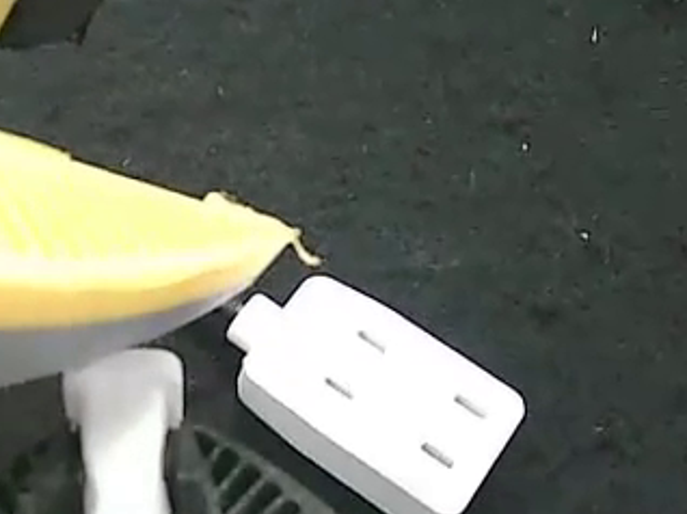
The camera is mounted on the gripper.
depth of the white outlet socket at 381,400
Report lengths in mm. About 183 millimeters
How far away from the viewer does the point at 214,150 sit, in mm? About 231 millimeters
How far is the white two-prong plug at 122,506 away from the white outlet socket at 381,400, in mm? About 79 millimeters
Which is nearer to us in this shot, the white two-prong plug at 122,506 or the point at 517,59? The white two-prong plug at 122,506
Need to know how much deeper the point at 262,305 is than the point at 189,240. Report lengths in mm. About 86 millimeters
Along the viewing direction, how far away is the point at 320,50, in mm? About 252 millimeters
